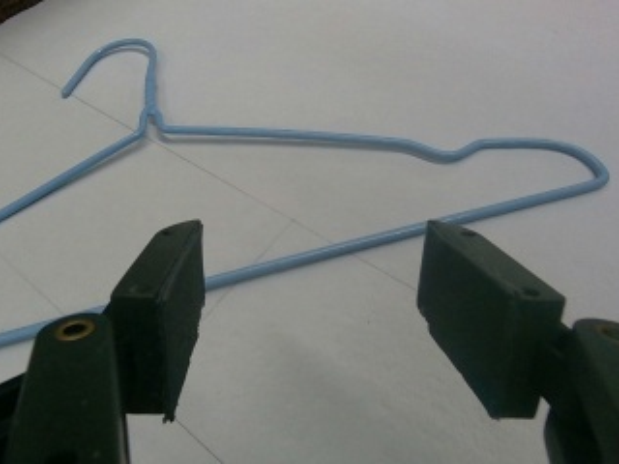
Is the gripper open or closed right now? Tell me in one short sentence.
The gripper is open.

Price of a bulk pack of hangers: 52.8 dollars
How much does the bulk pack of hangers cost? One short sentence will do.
The bulk pack of hangers costs 52.8 dollars.

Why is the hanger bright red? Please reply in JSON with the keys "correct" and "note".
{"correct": false, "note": "The hanger is light blue, not red."}

I want the one farther from the camera, the point at (x=6, y=35) or the point at (x=399, y=242).
The point at (x=6, y=35)

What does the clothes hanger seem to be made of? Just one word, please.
Metal

